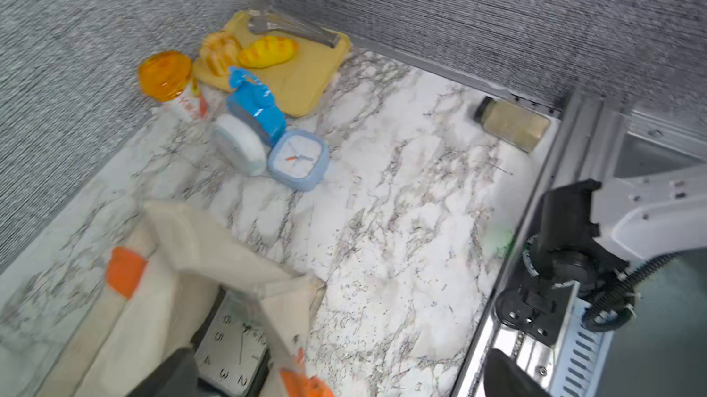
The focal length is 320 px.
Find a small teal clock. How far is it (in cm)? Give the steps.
Position in the image: (298, 158)
Edges: (286, 184), (312, 133)
Apparent span = sqrt((312 - 286)^2 + (184 - 133)^2) = 57 px
Actual span ≈ 9.3 cm
Distance from the camera = focal length * actual span / apparent span = 320 * 9.3 / 57 = 52.2 cm
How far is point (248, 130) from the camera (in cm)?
50.1
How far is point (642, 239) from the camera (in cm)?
28.1
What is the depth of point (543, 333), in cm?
40.1
